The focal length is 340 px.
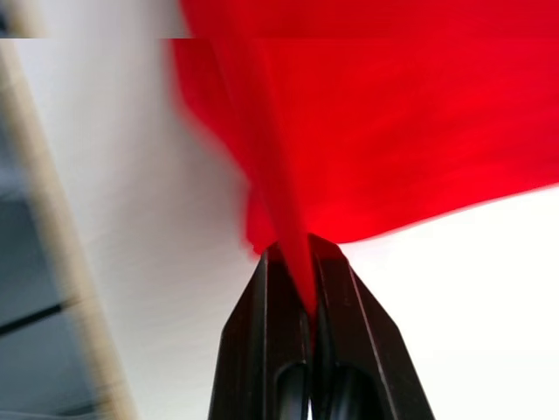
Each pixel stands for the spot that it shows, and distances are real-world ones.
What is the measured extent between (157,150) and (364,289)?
8.9cm

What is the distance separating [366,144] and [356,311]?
0.071 m

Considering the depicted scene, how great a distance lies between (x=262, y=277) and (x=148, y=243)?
7.9 centimetres

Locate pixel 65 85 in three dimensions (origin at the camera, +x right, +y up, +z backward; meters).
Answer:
(-0.077, 0.044, -0.121)

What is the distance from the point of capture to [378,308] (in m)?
0.064

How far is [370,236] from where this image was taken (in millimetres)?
125

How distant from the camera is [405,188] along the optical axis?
0.404 ft

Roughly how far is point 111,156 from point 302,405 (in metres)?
0.111

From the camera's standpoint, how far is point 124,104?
12.4 centimetres

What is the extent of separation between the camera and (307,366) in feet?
0.189

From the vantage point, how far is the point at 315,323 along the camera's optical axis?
0.211 ft

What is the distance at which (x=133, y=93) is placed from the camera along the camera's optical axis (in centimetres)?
12.2

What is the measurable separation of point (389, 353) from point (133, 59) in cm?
12.1

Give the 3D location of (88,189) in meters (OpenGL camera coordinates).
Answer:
(-0.073, 0.007, -0.130)

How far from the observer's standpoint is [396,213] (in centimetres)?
12.5

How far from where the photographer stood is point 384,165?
120mm

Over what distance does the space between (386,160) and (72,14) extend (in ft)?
0.396

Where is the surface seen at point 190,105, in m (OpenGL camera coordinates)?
(-0.031, 0.035, -0.117)
